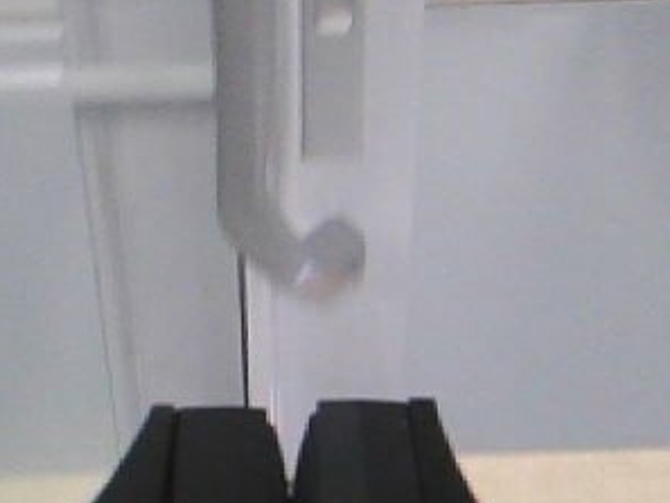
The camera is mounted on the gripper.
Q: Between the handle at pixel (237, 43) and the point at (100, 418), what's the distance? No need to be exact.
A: A straight line from the handle at pixel (237, 43) to the point at (100, 418) would be 257 millimetres long.
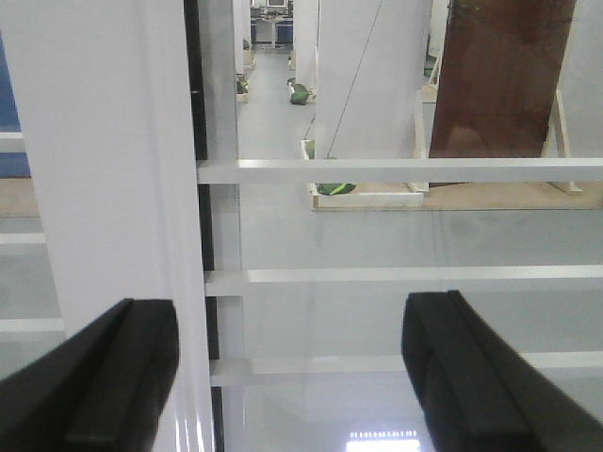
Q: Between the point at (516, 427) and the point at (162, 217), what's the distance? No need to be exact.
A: A straight line from the point at (516, 427) to the point at (162, 217) would be 236 millimetres long.
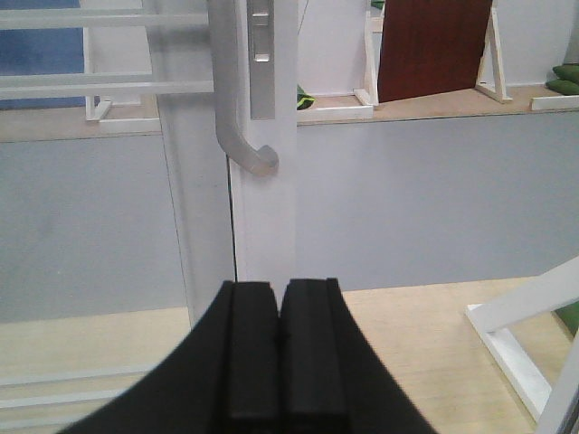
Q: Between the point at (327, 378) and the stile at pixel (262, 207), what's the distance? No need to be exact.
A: A straight line from the point at (327, 378) to the stile at pixel (262, 207) would be 450 millimetres long.
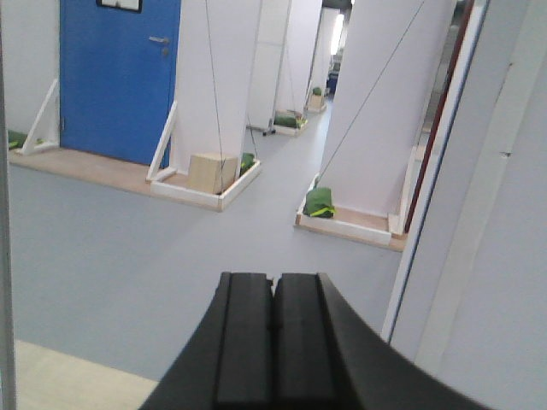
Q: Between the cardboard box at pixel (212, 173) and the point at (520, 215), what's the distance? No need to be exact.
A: A straight line from the cardboard box at pixel (212, 173) to the point at (520, 215) would be 2547 millimetres long.
